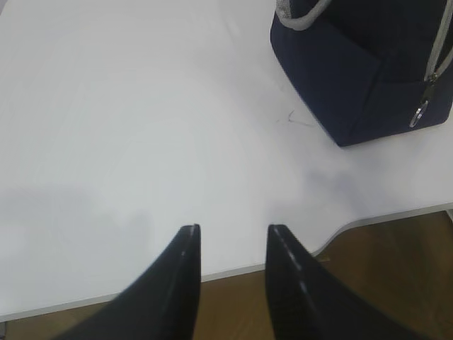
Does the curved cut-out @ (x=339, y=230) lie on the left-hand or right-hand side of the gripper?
Right.
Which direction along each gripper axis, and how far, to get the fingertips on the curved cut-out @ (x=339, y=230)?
Right: 0.110 m, down: 0.118 m, forward: 0.205 m.
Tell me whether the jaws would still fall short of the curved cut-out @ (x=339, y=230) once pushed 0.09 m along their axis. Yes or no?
Yes.
